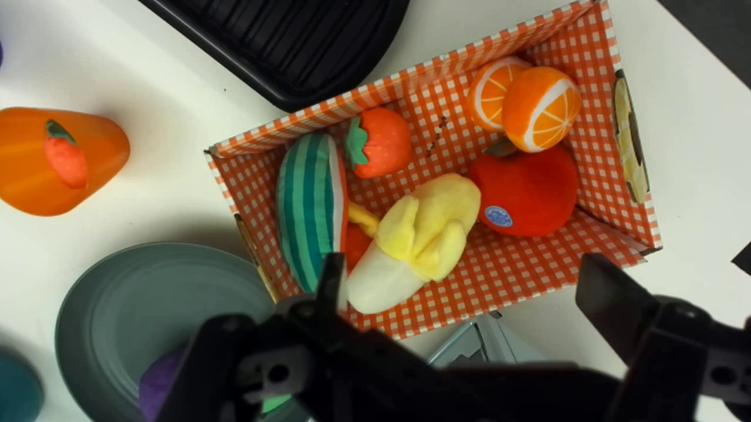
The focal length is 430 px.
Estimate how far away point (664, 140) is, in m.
0.37
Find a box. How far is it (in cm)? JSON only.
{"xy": [593, 64], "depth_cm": 27.7}
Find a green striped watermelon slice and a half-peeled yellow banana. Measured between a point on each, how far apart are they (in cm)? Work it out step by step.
Green striped watermelon slice: pixel (308, 206), depth ≈ 30.4 cm
Half-peeled yellow banana: pixel (443, 225), depth ≈ 29.9 cm
Gap in the image plane ≈ 9.5 cm
Depth gap = 30.4 - 29.9 = 0.5 cm
Total distance = √(gap in the image plane² + depth gap²) = √(9.5² + 0.5²) = 9.5 cm
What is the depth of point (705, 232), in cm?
39.9
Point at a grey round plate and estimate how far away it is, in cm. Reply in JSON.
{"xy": [128, 293], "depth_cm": 41.8}
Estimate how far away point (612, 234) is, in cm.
32.3
